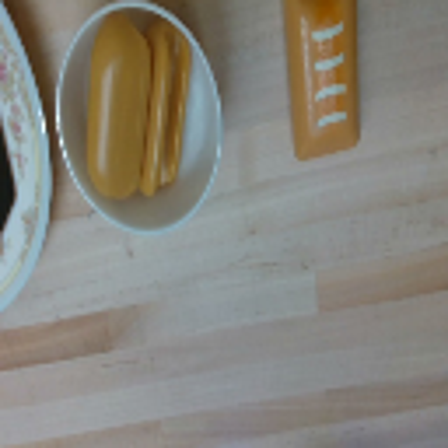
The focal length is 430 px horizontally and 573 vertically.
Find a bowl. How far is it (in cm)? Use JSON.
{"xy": [173, 208], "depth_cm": 32.6}
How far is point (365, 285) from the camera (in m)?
0.400
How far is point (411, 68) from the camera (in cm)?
33.7
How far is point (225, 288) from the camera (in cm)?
40.2
